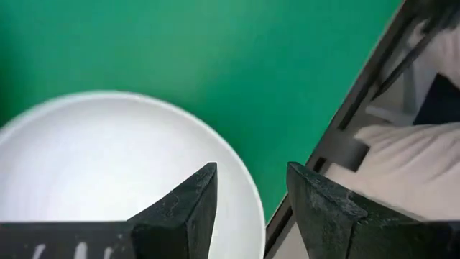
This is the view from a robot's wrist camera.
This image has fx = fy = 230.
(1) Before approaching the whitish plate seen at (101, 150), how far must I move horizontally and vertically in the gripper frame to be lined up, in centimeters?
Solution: Shift 11.3 cm to the left and 2.1 cm down.
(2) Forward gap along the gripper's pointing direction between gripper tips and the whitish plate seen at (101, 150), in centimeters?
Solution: Roughly 7.0 cm ahead of the tips.
